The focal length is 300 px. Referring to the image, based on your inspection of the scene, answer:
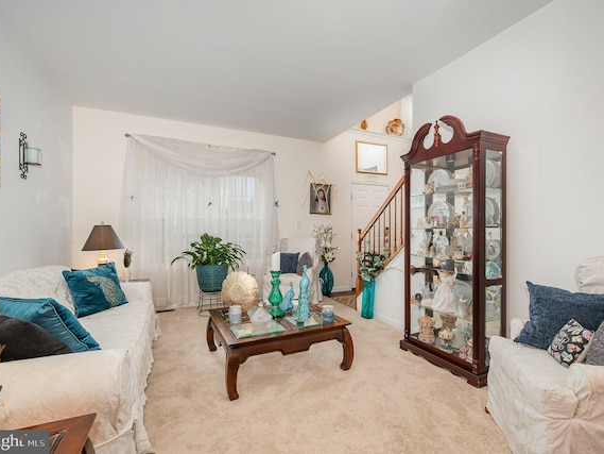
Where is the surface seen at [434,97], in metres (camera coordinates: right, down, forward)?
(1.33, -1.30, 2.98)

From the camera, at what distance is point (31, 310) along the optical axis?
149cm

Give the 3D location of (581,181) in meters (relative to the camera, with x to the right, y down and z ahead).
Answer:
(1.84, -0.30, 1.91)

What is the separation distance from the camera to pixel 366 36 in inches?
94.8

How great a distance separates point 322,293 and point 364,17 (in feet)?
12.5

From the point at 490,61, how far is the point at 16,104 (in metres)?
3.89

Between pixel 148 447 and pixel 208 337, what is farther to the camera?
pixel 208 337

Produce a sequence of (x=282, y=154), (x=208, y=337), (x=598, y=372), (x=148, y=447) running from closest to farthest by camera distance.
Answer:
(x=598, y=372), (x=148, y=447), (x=208, y=337), (x=282, y=154)

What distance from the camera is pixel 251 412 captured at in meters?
1.93

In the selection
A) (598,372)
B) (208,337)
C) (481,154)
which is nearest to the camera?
(598,372)

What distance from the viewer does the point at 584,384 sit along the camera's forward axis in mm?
1237

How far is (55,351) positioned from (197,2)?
224 cm

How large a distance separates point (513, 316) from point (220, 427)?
2248mm

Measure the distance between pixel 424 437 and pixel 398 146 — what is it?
5359 mm

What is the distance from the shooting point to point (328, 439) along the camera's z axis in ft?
5.43

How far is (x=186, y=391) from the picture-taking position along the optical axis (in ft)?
7.15

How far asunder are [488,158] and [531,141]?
31 centimetres

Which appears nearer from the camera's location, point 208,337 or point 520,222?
point 520,222

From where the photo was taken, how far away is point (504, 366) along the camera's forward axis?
5.34ft

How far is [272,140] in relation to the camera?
5.10m

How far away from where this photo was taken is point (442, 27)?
2272mm

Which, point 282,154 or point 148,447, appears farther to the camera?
point 282,154

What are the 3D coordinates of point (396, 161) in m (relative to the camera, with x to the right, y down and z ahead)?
(1.90, -1.32, 5.99)
